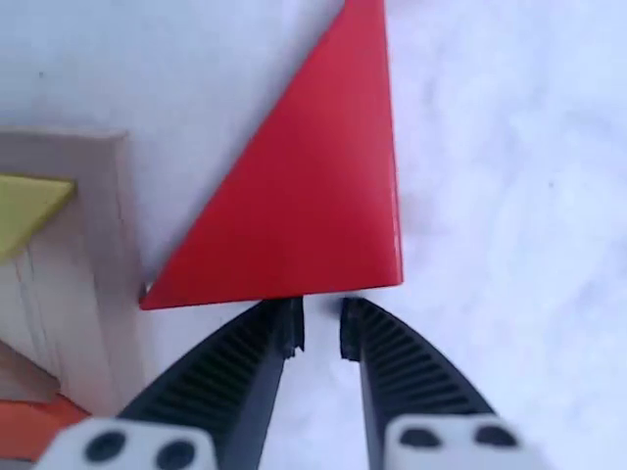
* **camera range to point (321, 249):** 12cm
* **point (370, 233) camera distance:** 12cm
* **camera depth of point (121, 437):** 8cm
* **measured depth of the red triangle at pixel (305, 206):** 12cm
